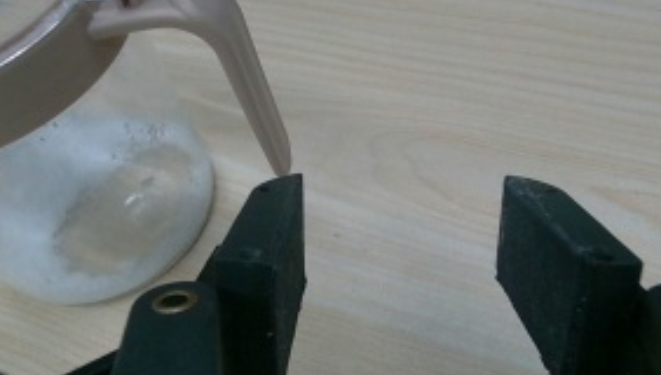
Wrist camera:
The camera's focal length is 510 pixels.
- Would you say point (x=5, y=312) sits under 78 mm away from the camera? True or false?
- False
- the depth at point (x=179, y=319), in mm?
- Point (x=179, y=319) sits about 67 mm away.
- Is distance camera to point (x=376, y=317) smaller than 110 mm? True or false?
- False
